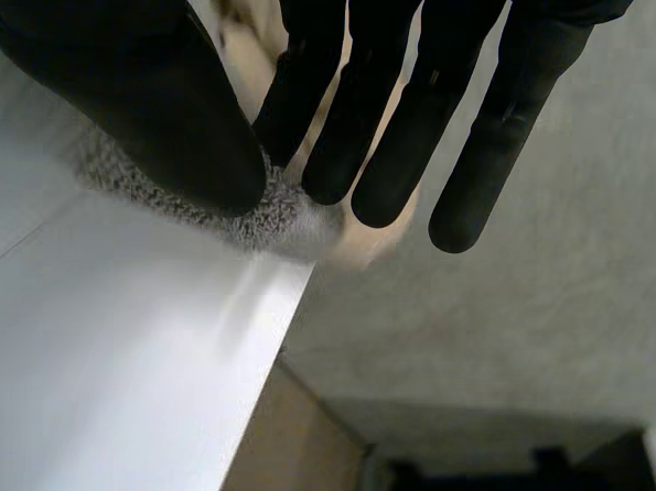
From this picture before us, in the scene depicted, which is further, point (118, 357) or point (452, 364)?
point (452, 364)

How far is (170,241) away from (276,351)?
8.7 cm

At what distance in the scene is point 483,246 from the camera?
809 mm

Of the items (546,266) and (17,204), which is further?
(546,266)

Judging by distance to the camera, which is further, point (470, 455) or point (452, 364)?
point (470, 455)

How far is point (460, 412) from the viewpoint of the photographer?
1166 millimetres

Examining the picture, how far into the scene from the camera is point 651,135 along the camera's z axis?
2.025 ft

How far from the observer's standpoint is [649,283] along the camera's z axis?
2.516 ft

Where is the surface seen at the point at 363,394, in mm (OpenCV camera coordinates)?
(100, 423, 1238)

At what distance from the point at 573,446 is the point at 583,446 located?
0.074 ft

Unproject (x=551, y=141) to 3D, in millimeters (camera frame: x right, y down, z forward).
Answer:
(340, -158, 657)

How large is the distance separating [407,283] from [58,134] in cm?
80.6

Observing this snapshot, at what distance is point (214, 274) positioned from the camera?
0.224m

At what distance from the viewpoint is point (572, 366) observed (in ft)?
3.098

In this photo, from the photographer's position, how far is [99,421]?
164 millimetres

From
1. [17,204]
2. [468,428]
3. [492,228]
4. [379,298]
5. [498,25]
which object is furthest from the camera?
[468,428]

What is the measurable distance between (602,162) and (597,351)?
445 mm

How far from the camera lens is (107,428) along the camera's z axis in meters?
0.165

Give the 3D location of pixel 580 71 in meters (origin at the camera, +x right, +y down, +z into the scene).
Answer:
(0.345, -0.239, 0.589)

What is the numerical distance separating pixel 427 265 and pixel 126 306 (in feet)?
2.467

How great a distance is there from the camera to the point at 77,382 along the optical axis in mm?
159

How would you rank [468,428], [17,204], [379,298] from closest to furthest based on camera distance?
1. [17,204]
2. [379,298]
3. [468,428]

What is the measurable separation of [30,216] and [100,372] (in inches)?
2.55
